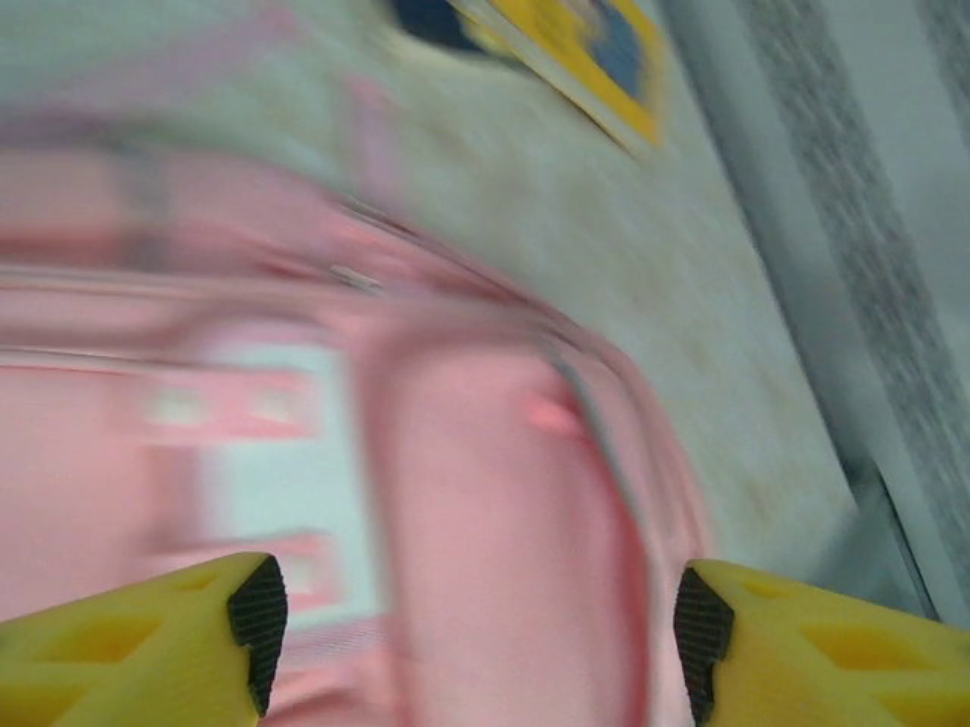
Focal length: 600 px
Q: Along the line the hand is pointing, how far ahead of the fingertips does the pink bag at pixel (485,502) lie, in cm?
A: 13.0 cm more.
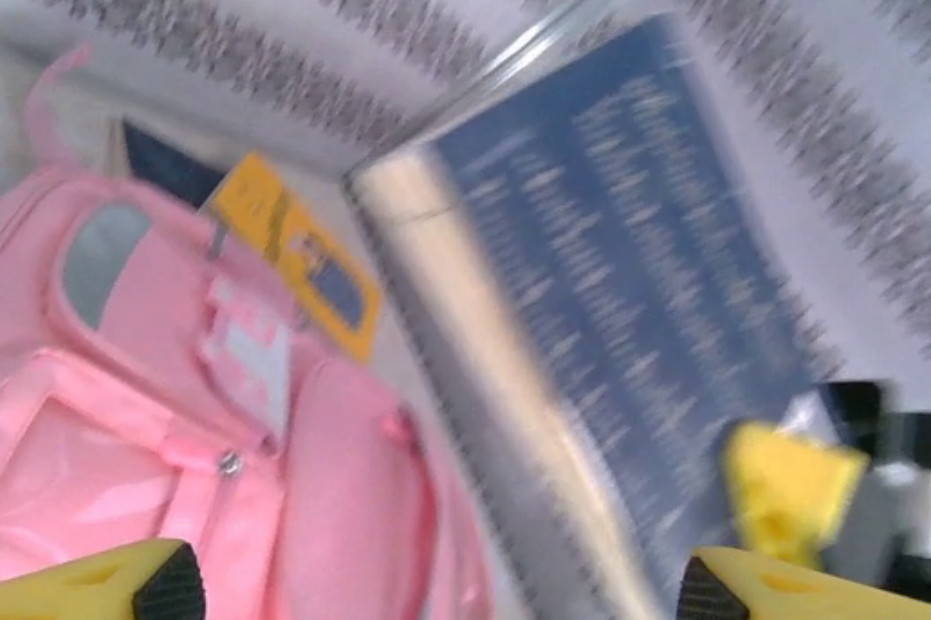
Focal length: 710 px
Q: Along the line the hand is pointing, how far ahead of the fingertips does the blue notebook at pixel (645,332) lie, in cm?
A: 11.6 cm more.
